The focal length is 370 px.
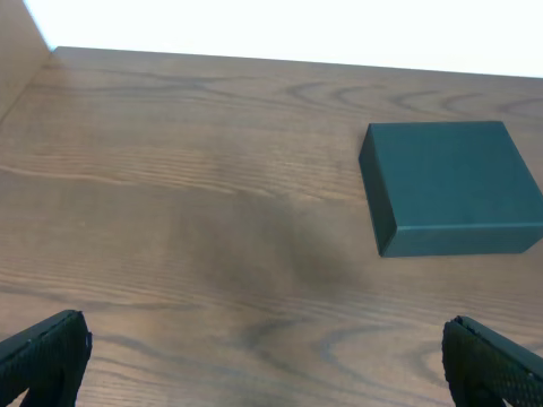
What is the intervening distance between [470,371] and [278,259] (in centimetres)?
42.7

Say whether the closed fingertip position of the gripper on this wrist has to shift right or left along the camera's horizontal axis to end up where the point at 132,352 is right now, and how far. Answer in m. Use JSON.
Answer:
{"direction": "left", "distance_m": 0.165}

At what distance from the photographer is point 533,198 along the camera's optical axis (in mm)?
465

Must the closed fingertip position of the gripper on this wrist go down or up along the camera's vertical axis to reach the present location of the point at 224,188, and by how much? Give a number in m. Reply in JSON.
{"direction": "up", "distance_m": 0.058}

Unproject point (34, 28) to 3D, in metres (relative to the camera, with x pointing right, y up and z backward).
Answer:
(-0.474, 0.349, -0.722)

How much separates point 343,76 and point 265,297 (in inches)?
18.81

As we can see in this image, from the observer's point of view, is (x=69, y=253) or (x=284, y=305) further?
(x=69, y=253)

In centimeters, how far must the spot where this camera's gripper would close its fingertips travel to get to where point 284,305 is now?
38.9

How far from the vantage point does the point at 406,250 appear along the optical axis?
48.8cm

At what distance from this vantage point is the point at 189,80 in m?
0.725

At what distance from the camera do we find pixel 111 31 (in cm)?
74.3

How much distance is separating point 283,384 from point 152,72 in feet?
2.049

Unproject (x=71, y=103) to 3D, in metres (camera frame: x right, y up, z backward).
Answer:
(-0.378, 0.189, -0.687)

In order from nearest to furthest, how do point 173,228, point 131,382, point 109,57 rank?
point 131,382
point 173,228
point 109,57

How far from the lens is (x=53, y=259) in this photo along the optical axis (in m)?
0.504

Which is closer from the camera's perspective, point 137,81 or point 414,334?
point 414,334

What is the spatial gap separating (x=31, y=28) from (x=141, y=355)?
67.8 centimetres

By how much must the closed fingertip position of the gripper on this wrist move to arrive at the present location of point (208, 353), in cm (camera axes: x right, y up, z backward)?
(-7.3, -14.5, -34.1)

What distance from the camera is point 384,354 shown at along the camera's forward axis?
1.438ft

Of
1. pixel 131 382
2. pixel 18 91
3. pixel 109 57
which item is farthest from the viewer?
pixel 109 57

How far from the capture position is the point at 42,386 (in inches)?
3.19

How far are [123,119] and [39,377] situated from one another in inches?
25.72

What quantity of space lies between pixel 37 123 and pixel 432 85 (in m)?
0.745

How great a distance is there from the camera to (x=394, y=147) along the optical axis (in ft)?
1.678

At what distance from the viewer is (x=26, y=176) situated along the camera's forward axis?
1.922ft

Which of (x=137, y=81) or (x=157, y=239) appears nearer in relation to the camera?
(x=157, y=239)

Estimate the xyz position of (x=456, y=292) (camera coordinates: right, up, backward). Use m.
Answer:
(0.243, -0.117, -0.483)
